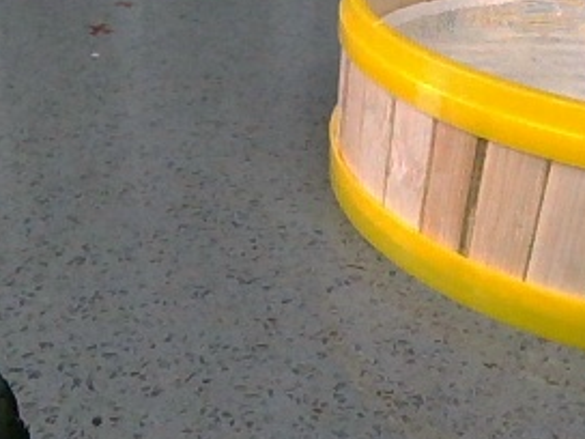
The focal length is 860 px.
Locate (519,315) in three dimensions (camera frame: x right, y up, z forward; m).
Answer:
(0.062, -0.026, 0.232)

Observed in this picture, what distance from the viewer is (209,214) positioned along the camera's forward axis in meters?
0.286

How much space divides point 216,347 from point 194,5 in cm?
31.8

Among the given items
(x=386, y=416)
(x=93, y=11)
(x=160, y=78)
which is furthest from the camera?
(x=93, y=11)

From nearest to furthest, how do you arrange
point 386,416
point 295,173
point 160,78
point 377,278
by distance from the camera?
point 386,416
point 377,278
point 295,173
point 160,78

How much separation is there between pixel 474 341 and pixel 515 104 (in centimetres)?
6.4

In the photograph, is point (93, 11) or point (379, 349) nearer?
point (379, 349)

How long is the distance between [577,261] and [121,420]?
0.396 ft

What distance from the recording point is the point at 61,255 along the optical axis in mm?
262

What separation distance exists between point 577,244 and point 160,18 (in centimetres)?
31.5

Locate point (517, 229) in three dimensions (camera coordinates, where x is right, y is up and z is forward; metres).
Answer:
(0.059, -0.003, 0.224)

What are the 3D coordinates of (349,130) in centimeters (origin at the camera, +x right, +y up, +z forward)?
(1.8, 2.8, 27.8)

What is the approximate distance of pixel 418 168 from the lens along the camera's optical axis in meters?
0.242

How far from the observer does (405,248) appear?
0.829 ft

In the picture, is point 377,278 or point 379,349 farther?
point 377,278

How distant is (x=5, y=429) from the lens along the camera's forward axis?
9.1 cm

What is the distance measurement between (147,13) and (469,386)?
331 millimetres

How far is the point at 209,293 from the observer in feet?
0.807

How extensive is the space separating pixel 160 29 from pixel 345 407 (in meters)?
0.301

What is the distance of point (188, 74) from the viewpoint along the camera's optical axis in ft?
1.315

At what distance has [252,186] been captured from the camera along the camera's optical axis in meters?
0.305

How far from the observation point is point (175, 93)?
37.9 cm

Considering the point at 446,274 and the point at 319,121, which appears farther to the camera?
the point at 319,121
